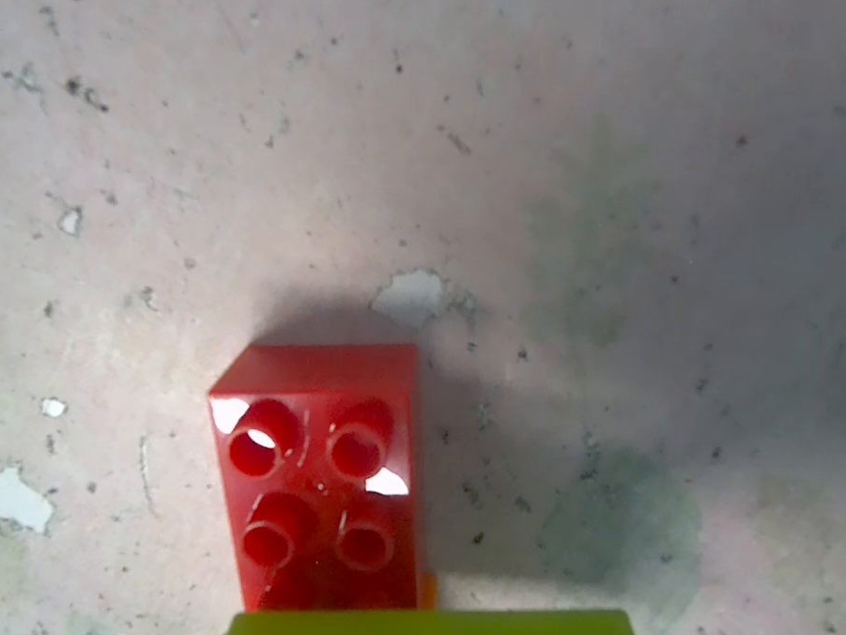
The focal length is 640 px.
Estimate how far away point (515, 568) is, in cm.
13.0
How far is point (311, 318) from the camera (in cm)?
11.5
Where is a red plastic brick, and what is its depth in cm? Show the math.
Pixel: (313, 410)
Endpoints: (224, 484), (415, 472)
Apparent size = √((415 - 224)² + (484 - 472)²) = 191 px
Real size ≈ 3.0 cm
Depth = focal length × real size / apparent size = 640 × 3.0 / 191 = 10.1 cm
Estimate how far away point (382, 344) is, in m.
0.115
